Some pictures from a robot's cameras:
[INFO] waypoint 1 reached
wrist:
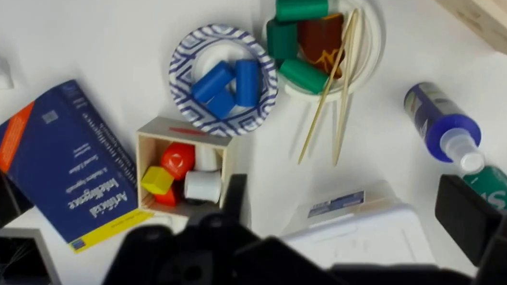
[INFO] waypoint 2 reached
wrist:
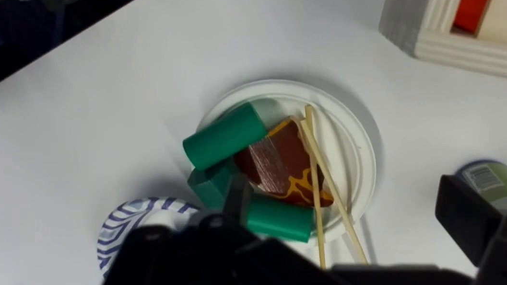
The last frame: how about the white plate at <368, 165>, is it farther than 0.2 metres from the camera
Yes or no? yes
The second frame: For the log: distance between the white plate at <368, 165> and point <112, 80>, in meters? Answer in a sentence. Point <112, 80> lies at a distance from the white plate at <368, 165> of about 0.229 metres.
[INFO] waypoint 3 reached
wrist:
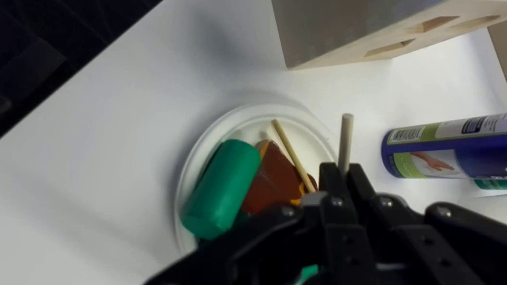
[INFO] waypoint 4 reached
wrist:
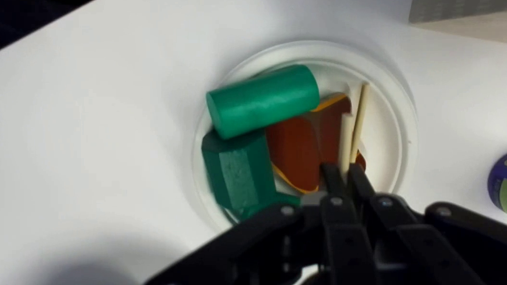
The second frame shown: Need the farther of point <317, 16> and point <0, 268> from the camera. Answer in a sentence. Looking at point <317, 16> and point <0, 268>, the one further back is point <0, 268>.
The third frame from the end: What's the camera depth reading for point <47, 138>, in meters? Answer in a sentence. The camera's distance to point <47, 138> comes out to 0.351 metres.
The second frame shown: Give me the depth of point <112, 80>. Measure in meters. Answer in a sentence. In camera coordinates, point <112, 80> has a depth of 0.314 metres.
